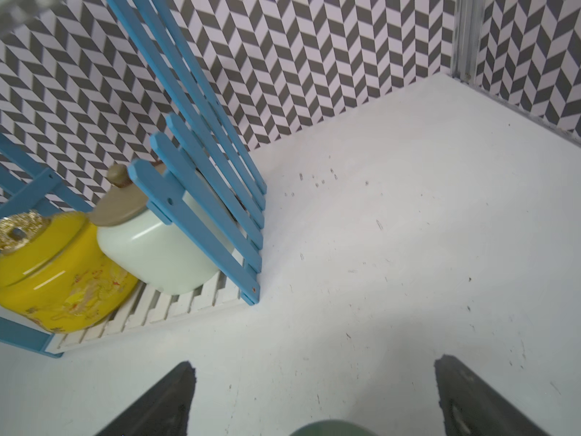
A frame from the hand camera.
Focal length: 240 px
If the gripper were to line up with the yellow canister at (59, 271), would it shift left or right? left
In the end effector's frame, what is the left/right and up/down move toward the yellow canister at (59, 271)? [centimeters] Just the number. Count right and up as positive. [-25.6, -6.3]
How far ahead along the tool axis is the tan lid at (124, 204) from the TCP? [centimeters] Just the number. 15.5
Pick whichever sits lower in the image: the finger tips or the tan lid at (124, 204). the finger tips
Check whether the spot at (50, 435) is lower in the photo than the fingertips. yes
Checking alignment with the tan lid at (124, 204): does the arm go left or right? left
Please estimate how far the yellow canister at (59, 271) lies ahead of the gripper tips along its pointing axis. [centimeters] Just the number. 14.4
